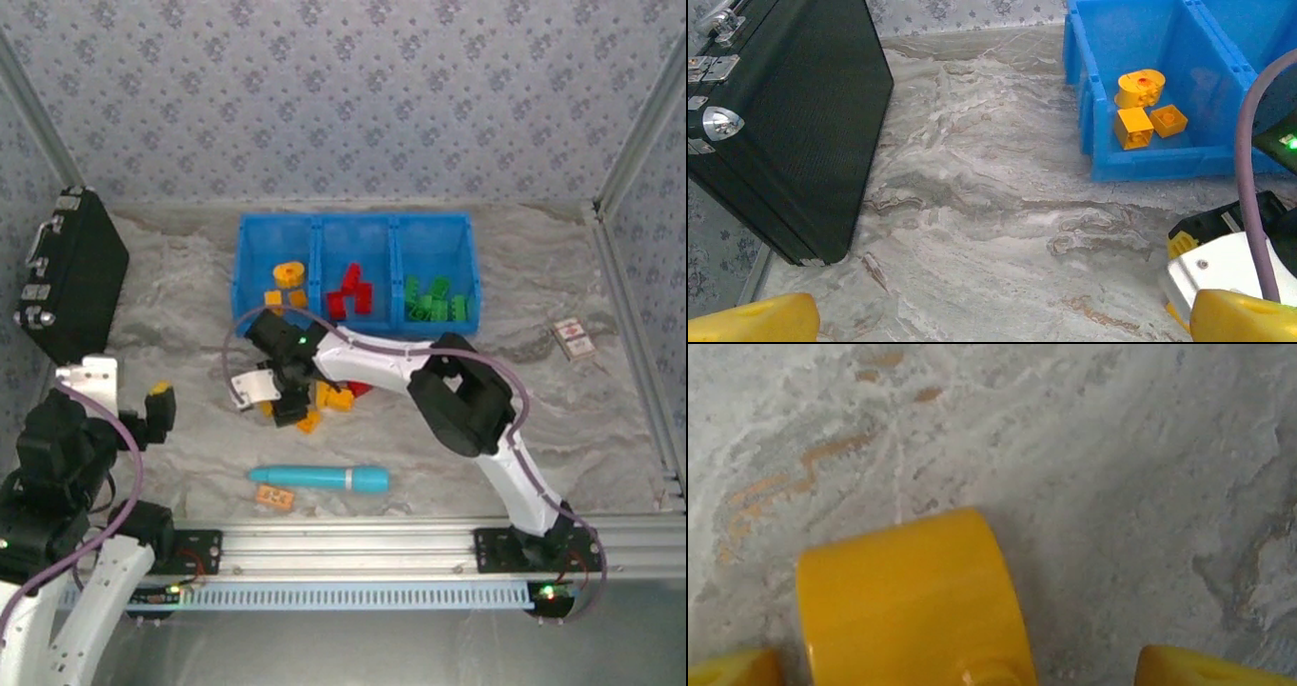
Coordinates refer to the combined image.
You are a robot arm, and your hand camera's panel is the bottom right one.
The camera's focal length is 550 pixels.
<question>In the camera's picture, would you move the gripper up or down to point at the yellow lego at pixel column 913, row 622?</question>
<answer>Go up.</answer>
